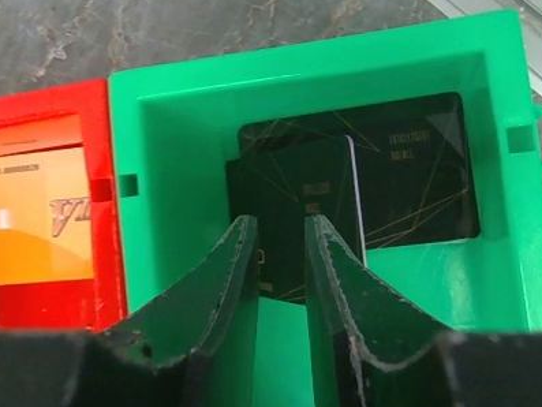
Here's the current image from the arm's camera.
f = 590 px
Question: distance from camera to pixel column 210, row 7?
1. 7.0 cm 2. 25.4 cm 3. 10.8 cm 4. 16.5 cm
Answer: 2.

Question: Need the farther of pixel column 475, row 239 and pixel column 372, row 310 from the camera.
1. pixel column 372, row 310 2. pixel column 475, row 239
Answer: 2.

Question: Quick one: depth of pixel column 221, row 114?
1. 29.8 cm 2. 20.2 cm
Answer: 2.

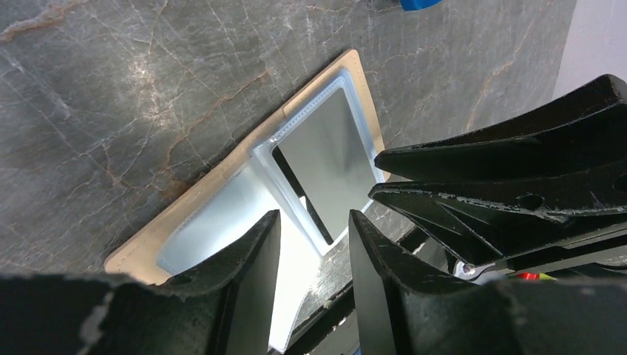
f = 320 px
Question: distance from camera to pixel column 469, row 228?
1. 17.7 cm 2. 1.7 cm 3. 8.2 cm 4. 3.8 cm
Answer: 1.

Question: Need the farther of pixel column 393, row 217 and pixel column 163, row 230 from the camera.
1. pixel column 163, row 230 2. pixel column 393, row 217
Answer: 2.

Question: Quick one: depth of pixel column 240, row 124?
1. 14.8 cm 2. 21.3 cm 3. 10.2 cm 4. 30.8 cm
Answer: 1.

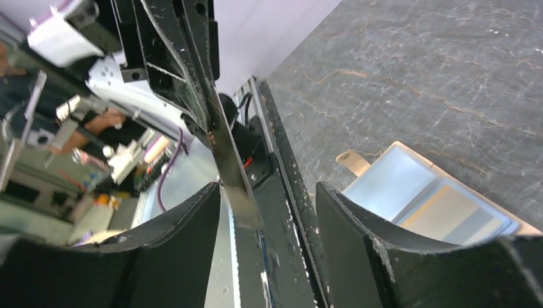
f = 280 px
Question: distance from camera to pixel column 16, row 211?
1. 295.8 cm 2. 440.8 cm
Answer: 2.

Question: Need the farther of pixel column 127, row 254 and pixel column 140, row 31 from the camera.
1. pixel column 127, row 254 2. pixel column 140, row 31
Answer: 2.

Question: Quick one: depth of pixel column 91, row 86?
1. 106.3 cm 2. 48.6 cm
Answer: 2.

